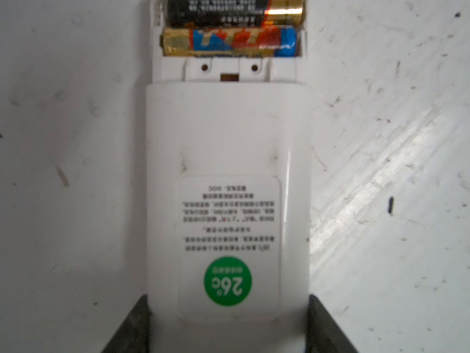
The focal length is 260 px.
(1) Can I get the width of the green sticker at (227, 280) in centimetres? Leave out the unit.
Solution: 1.5
(2) How far is the green sticker at (227, 280) from where the picture was taken in centimetres? Leave out the unit.
Solution: 8.1
